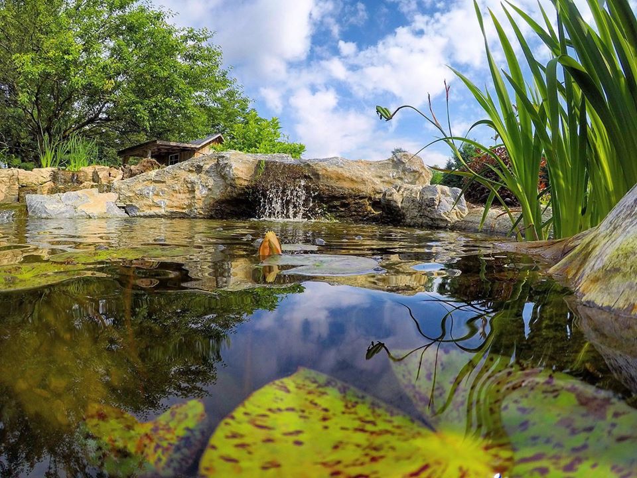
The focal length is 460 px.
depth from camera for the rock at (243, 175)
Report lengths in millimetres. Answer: 3259 millimetres
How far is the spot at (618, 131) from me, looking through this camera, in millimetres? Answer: 1006 millimetres
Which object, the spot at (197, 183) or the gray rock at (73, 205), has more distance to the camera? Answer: the spot at (197, 183)
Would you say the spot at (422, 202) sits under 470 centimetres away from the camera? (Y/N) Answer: Y
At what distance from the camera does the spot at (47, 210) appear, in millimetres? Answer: 2861 millimetres
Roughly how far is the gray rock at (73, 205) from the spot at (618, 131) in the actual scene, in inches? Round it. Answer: 115 inches
